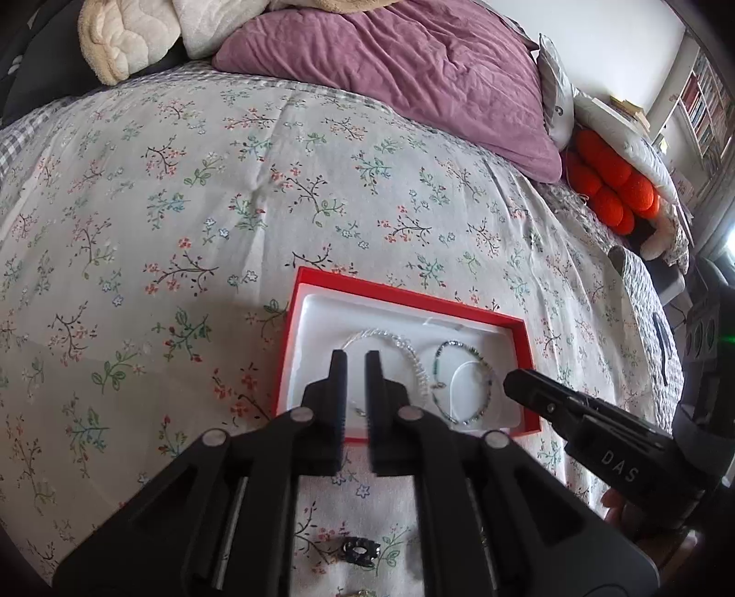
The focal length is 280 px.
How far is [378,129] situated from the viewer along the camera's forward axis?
325mm

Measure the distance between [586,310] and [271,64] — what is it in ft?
2.211

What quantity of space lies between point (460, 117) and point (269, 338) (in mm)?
530

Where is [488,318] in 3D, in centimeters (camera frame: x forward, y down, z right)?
(19.5, 2.2, 10.0)

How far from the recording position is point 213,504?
1.69 inches

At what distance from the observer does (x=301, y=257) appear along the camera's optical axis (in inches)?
8.85

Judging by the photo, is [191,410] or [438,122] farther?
[438,122]

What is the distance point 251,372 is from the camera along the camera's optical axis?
169 mm

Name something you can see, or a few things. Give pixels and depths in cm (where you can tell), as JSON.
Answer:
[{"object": "red box", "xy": [506, 320], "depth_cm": 19.8}, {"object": "silver crystal bracelet", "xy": [411, 356]}, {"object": "purple pillow", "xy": [414, 69], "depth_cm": 40.9}, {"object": "green beaded bracelet", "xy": [464, 347]}, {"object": "orange knitted cushion", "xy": [607, 184]}]

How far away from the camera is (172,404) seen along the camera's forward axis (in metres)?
0.135

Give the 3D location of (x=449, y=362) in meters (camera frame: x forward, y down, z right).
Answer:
(0.183, 0.050, 0.065)

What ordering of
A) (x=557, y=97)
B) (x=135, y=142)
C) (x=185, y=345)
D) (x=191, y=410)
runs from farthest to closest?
(x=557, y=97), (x=135, y=142), (x=185, y=345), (x=191, y=410)

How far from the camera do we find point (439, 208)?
31.1 cm

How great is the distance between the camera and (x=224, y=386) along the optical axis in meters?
0.156

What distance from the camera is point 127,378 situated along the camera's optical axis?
130mm

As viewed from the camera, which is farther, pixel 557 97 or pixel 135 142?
pixel 557 97

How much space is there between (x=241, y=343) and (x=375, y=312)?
92mm

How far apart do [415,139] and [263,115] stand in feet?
0.680
